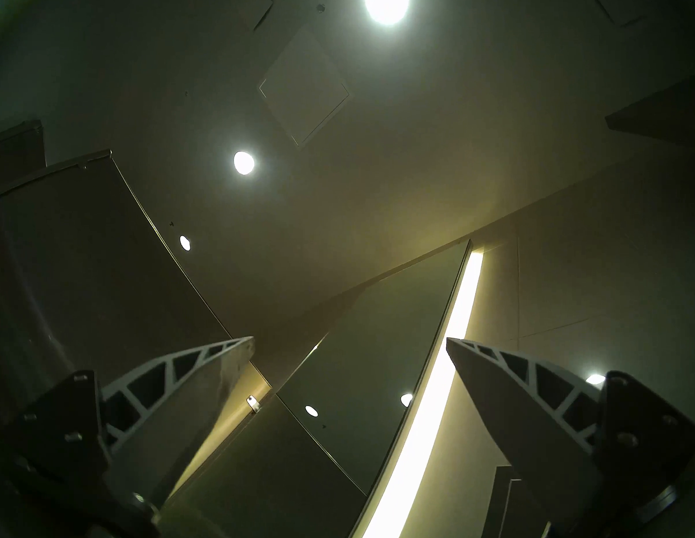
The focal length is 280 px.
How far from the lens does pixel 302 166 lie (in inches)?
68.92

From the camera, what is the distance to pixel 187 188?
7.934 feet

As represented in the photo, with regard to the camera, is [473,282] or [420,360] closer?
[420,360]

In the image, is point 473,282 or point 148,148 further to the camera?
point 148,148

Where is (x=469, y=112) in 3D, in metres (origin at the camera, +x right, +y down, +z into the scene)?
(0.554, -0.713, 1.189)

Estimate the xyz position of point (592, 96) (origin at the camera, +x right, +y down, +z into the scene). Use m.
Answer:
(1.003, -0.707, 0.910)

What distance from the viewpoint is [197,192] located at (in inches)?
93.24

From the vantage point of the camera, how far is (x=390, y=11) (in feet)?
3.699

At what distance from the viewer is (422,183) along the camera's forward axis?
144.4cm

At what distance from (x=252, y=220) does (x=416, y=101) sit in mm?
1479

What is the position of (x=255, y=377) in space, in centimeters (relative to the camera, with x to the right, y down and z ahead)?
(-36.5, 43.2, 109.0)

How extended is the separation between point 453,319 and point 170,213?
294.2 centimetres

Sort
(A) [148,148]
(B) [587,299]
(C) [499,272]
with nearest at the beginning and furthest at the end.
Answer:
(B) [587,299] → (C) [499,272] → (A) [148,148]

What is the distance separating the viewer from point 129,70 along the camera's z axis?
2024 mm

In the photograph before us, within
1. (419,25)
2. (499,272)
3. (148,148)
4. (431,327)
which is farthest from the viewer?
(148,148)

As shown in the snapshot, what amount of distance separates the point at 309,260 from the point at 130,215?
1.231 m

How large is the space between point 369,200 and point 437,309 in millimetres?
1008

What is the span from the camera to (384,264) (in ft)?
5.883

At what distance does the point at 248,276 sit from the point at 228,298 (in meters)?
0.539

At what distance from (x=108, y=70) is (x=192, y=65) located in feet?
4.397

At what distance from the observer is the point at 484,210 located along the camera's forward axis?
4.449 feet

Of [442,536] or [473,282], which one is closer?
[442,536]

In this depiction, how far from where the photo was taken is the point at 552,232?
858mm
